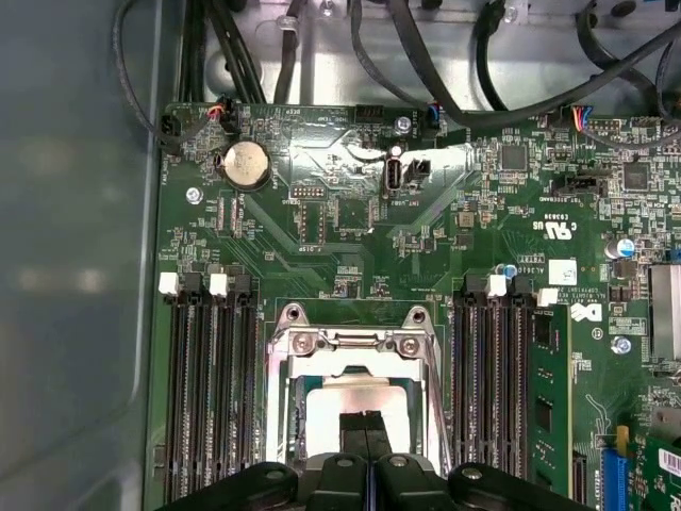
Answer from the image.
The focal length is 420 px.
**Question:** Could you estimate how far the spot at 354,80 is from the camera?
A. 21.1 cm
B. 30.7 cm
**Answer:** A.

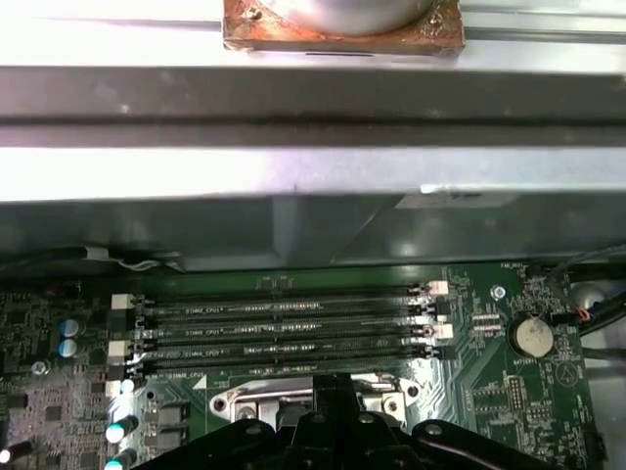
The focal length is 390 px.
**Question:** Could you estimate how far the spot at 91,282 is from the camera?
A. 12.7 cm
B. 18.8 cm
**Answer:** B.

